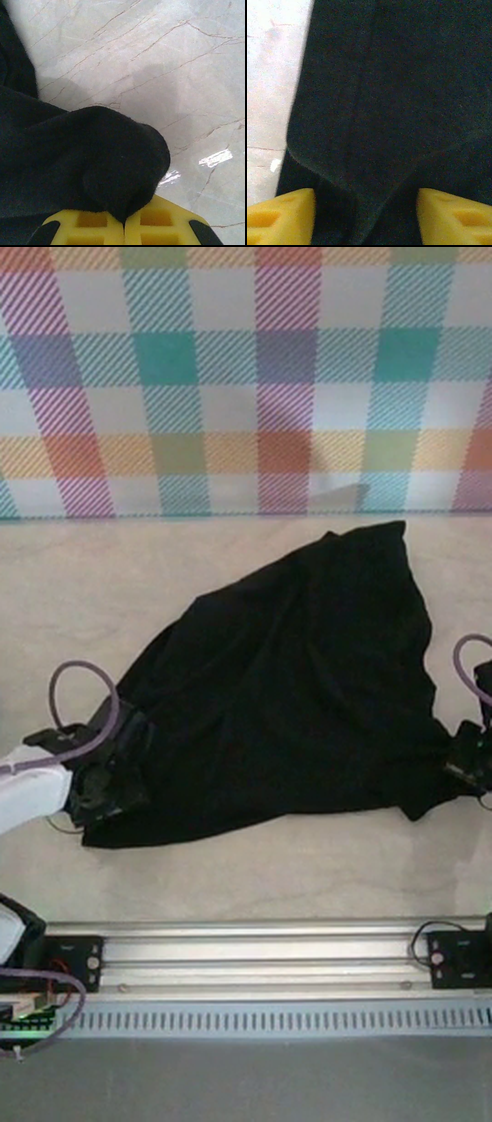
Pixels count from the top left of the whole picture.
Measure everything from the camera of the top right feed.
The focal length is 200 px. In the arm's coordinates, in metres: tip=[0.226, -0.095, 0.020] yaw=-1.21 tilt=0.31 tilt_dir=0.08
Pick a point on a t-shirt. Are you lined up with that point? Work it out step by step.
T-shirt: pixel (372, 127)
Going straight down, the gripper lands at: (365, 194)
Offset right in the picture ≈ 0.004 m
Offset up in the picture ≈ 0.031 m
Picture right, in the arm's axes = (cos(yaw), sin(yaw)) = (cos(-1.21), sin(-1.21)) = (0.353, -0.936)
Picture up, in the arm's axes = (-sin(yaw), cos(yaw)) = (0.936, 0.353)
Move = offset right · picture right + offset up · picture up = 0.004 · (0.353, -0.936) + 0.031 · (0.936, 0.353) = (0.030, 0.007) m
Goal = tip + move = (0.226, -0.095) + (0.030, 0.007) = (0.256, -0.088) m
Length of the move = √(0.030² + 0.007²) = 0.031 m
Lined up (within 0.02 m)? 0.031 ≥ 0.02, so no
